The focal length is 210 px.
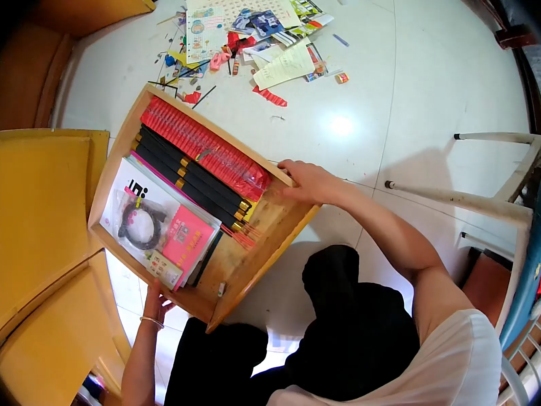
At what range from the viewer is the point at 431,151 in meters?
0.449

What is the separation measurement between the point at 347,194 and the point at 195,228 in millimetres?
321

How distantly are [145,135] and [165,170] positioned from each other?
0.109 metres

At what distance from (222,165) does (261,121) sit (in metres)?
0.136

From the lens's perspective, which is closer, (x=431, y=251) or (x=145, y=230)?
(x=431, y=251)

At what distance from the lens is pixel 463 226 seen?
1.619ft

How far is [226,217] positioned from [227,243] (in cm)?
8.6

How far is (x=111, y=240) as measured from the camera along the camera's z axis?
1.410 feet

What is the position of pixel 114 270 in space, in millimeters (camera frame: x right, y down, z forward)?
(-530, 220, 529)

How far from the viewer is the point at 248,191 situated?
1.357ft

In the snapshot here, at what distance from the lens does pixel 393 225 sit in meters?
0.270

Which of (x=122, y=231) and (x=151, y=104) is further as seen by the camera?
(x=122, y=231)

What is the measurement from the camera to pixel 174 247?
1.453 feet

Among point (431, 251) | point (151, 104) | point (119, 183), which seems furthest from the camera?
point (119, 183)

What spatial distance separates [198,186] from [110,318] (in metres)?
0.607

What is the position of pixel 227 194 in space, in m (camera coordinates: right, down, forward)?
(-0.090, -0.019, 0.435)

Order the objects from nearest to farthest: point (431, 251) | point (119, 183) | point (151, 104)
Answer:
point (431, 251) < point (151, 104) < point (119, 183)

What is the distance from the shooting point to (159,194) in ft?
1.407

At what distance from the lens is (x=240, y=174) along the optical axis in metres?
0.402

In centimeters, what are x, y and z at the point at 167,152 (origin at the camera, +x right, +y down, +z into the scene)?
(-23.2, -11.7, 41.9)

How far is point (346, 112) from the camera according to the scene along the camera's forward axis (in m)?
0.431

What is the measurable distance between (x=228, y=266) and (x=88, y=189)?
45.7cm

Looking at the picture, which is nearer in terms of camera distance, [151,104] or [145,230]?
[151,104]
